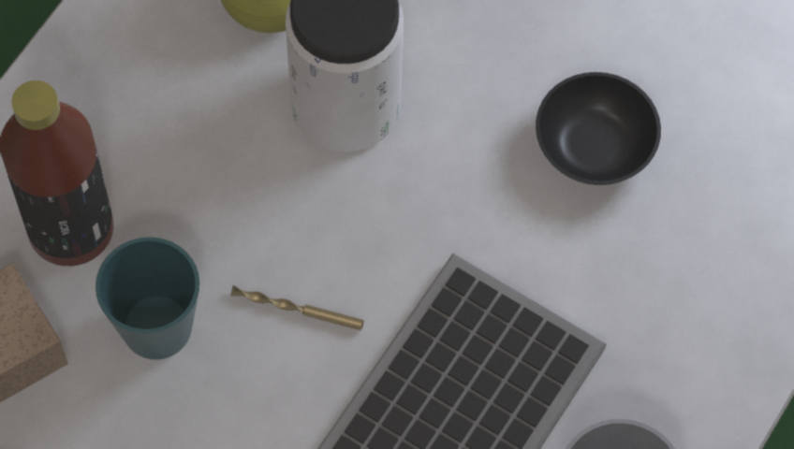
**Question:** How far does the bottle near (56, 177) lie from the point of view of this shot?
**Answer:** Maybe 154 cm.

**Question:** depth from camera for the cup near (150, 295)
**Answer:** That's 166 cm.

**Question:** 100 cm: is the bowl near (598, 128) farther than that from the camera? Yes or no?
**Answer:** Yes

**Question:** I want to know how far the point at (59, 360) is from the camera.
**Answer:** It's 163 cm away.

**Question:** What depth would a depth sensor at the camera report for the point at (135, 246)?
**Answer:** Depth: 160 cm.

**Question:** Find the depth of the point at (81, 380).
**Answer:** Approximately 164 cm.

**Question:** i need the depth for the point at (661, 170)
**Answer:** Depth: 171 cm.

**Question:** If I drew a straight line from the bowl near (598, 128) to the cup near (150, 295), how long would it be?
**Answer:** Best guess: 36 cm.

